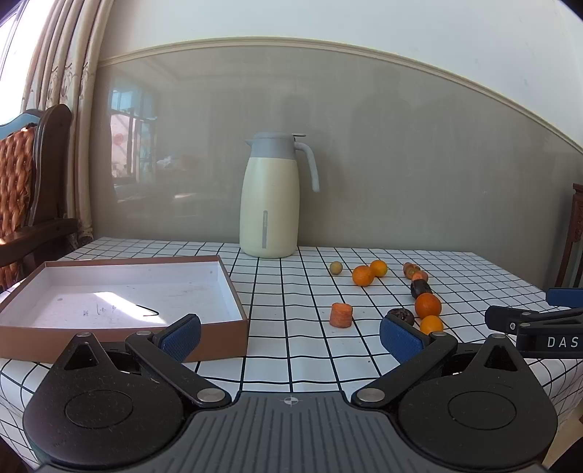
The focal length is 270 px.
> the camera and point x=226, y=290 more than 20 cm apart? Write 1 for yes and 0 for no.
1
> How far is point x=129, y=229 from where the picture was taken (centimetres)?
Looks like 68.5 cm.
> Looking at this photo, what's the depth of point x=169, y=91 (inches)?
23.2 in.
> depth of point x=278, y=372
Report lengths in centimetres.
It's roughly 25.4 cm from the lens.
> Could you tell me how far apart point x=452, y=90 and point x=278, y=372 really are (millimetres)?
My estimate is 867 mm.
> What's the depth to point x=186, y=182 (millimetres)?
That's 663 mm.
